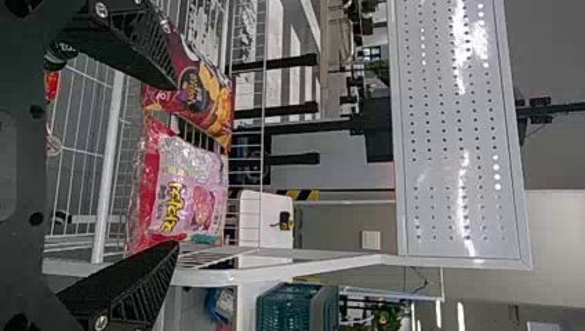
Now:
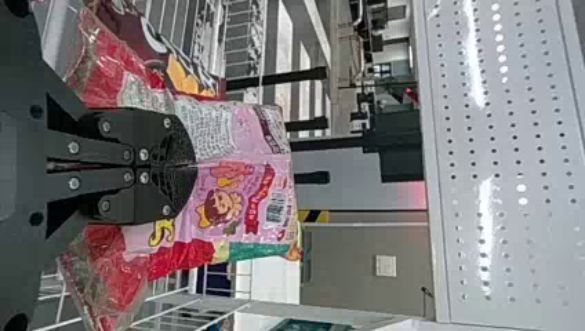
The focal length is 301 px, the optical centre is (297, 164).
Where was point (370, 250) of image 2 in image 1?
[357, 225]
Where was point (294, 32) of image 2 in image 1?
[284, 15]
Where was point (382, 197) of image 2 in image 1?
[368, 177]
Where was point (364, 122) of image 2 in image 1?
[354, 105]
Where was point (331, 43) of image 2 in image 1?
[321, 26]
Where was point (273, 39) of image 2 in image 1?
[265, 23]
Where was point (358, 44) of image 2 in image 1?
[348, 27]
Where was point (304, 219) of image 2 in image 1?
[295, 198]
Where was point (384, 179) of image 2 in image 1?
[369, 160]
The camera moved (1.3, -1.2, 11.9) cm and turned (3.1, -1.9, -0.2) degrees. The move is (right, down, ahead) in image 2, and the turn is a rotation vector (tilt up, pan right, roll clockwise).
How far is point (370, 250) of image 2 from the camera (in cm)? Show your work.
Same point in image 1: (357, 225)
Lens distortion: small
With the camera's turn undone = (357, 225) rotated by (-3.1, 1.9, 0.2) degrees = (368, 243)
Shift in y = 243 - 250 = -7 px, too small to triangulate
Estimated depth ≈ 190.0 cm
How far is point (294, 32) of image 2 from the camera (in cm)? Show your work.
Same point in image 1: (284, 15)
Lens distortion: small
With the camera's turn undone = (284, 15) rotated by (-3.1, 1.9, 0.2) degrees = (295, 35)
Shift in y = 35 - 32 = 3 px, too small to triangulate
Estimated depth ≈ 424.5 cm
